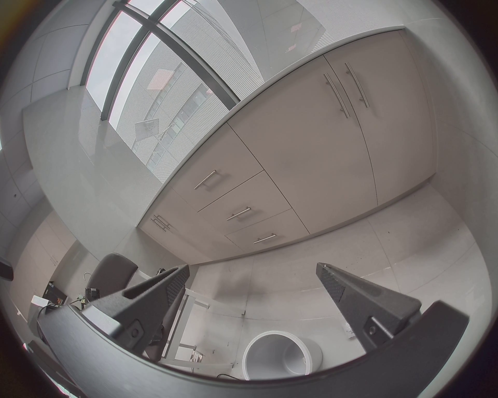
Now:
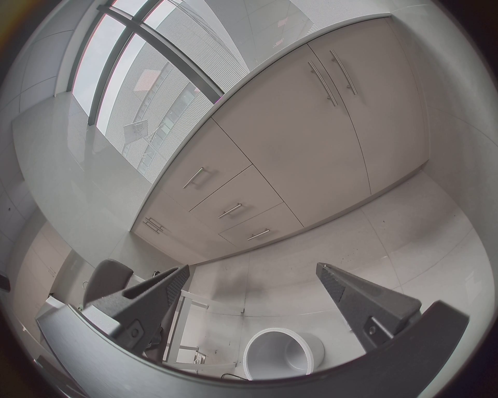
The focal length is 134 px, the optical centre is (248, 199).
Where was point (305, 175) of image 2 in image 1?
[314, 183]
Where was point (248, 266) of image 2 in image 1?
[252, 269]
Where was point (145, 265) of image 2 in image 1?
[149, 262]
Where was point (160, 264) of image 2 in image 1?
[164, 261]
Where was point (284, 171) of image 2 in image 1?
[295, 179]
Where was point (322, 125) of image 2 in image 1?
[333, 136]
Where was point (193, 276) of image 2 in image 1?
[195, 276]
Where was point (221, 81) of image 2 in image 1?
[234, 85]
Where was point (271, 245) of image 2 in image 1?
[276, 250]
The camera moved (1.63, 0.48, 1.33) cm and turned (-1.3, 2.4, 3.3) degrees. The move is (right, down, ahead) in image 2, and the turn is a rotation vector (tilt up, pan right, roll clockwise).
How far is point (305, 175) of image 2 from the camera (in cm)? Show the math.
In image 1: (314, 183)
Lens distortion: small
Corrected for the turn = (314, 183) rotated by (1.3, -2.4, -3.3) degrees = (306, 177)
Disparity in y = 177 - 175 = 2 px, too small to triangulate
Depth: about 48.4 cm
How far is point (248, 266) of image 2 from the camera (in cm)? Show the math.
In image 1: (252, 269)
Lens distortion: too large to triangulate
Depth: about 89.3 cm
